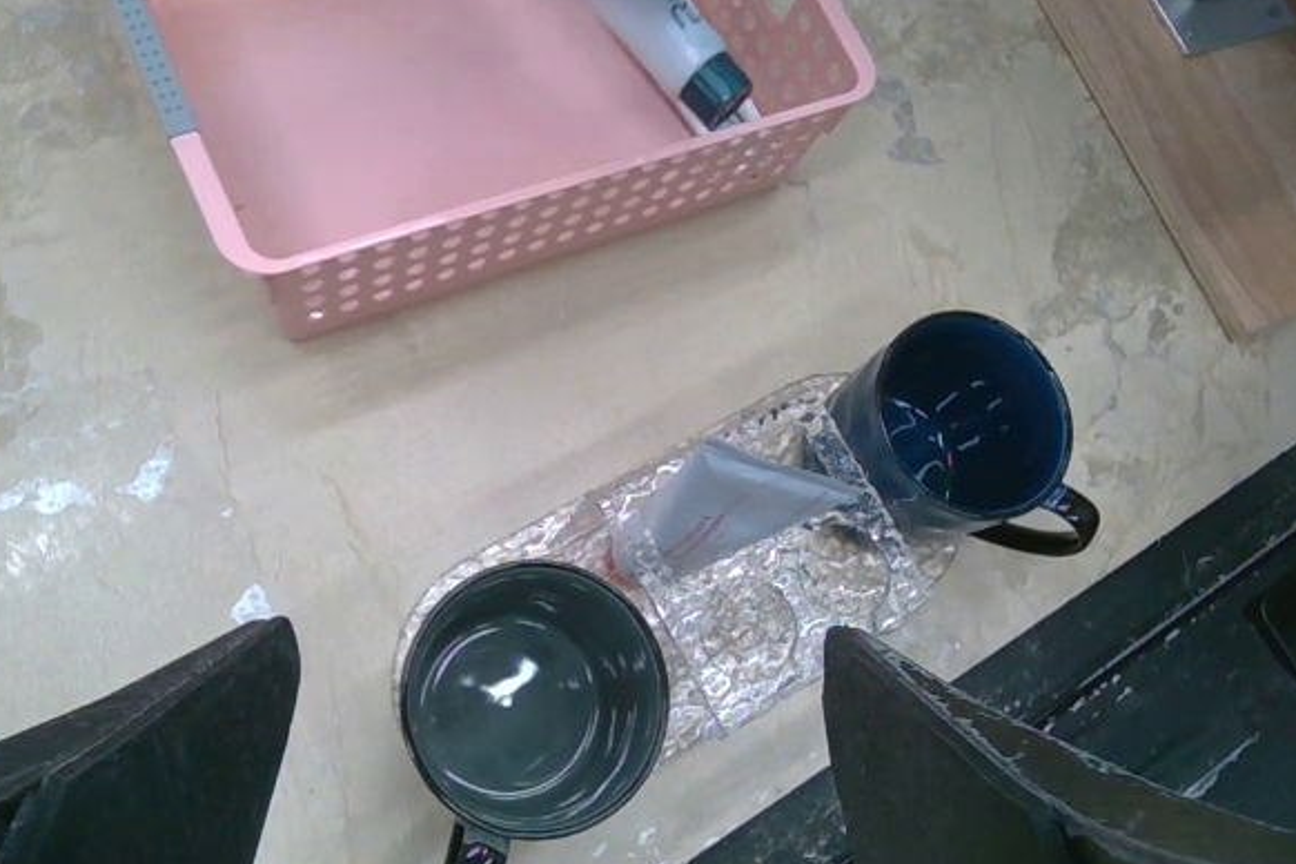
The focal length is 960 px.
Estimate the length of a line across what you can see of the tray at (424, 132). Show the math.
True size ≈ 28.0 cm
Edge pixels: (172, 141), (813, 141)
Size in pixels = 813 - 172 = 641 px
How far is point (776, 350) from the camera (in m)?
0.477
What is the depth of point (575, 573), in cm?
33.1
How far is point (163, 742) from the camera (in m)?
0.102
